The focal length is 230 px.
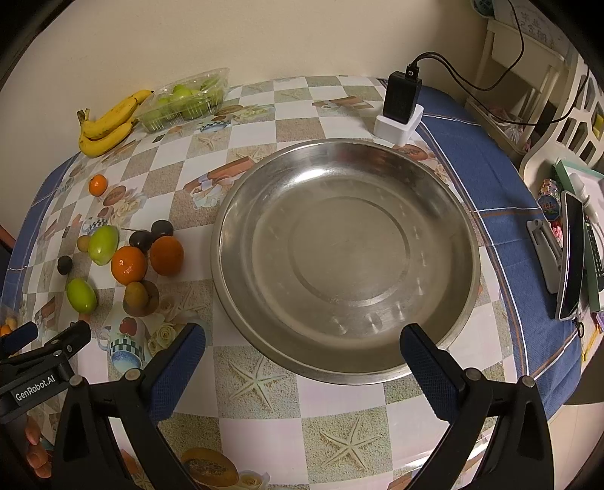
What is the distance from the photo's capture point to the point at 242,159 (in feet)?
0.88

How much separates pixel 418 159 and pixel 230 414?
35.4cm

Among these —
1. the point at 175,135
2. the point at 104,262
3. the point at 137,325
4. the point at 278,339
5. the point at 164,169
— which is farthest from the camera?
the point at 175,135

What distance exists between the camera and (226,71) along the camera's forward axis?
32.9 cm

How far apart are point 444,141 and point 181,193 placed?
39.2 cm

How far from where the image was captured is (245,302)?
0.17 m

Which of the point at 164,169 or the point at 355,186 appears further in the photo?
the point at 164,169

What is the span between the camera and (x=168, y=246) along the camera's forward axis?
18.6 centimetres

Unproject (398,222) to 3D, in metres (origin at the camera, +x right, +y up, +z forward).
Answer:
(0.098, 0.036, 0.218)

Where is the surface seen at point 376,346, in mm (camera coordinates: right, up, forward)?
(59, -69, 166)

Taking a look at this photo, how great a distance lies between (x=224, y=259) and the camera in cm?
17.7

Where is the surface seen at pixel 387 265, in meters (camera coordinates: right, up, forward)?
(0.079, -0.006, 0.199)

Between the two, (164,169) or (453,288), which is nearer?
(453,288)

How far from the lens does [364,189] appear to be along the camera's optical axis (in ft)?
0.77

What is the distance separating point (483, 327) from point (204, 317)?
10.30 inches

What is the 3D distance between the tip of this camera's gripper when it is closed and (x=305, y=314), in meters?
0.05

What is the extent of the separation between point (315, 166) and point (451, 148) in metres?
0.23

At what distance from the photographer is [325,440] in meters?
0.14

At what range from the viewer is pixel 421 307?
180 mm

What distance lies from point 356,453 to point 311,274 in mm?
158

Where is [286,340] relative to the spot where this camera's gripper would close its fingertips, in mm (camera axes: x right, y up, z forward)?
(-12, -22, 31)

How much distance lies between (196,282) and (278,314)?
0.09 meters

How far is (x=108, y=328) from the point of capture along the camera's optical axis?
179 millimetres

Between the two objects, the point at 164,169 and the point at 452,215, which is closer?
the point at 452,215

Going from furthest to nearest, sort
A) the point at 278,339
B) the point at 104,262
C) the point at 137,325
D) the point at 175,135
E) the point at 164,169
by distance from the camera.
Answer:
the point at 175,135 → the point at 164,169 → the point at 104,262 → the point at 137,325 → the point at 278,339

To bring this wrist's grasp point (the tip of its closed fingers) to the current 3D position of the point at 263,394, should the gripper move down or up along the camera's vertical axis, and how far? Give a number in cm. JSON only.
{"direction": "down", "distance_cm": 6.9}

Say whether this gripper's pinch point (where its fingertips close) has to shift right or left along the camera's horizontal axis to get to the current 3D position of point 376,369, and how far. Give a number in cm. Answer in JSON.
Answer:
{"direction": "right", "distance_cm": 4.9}
